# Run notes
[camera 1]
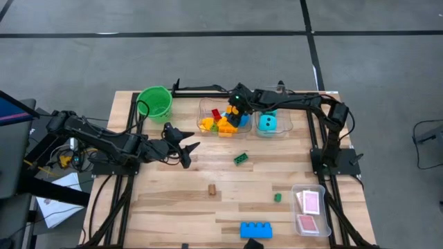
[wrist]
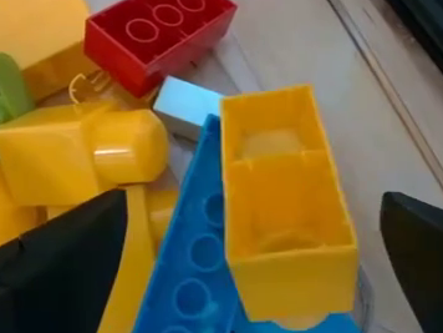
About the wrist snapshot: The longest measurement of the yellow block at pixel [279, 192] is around 7 cm.
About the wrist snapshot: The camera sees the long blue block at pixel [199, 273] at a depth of 14 cm.
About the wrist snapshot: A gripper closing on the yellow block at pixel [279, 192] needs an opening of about 3 cm.
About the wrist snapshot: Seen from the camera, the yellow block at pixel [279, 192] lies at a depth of 12 cm.
